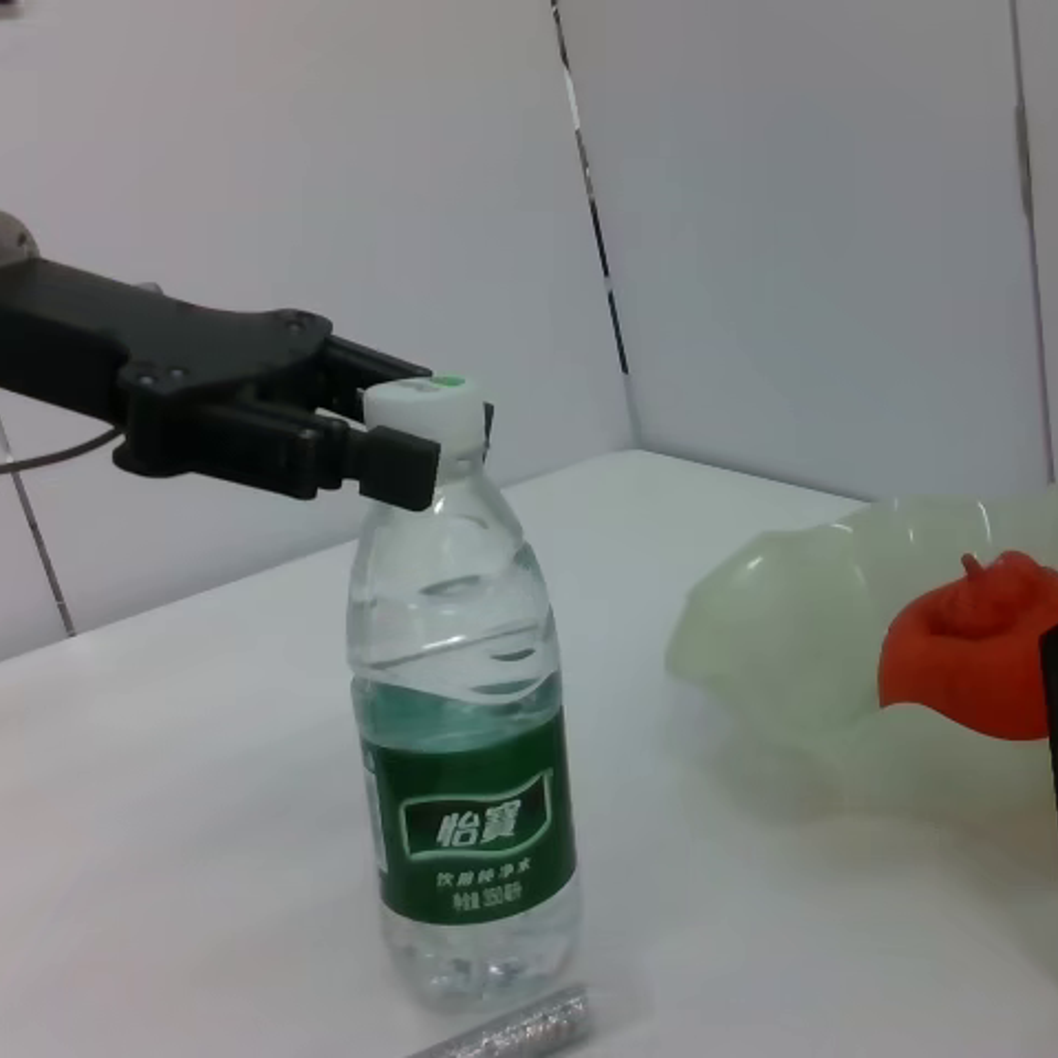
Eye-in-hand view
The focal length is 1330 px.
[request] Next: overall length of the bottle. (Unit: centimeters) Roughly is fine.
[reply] 19 centimeters
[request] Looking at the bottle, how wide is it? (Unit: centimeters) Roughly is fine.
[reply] 6 centimeters
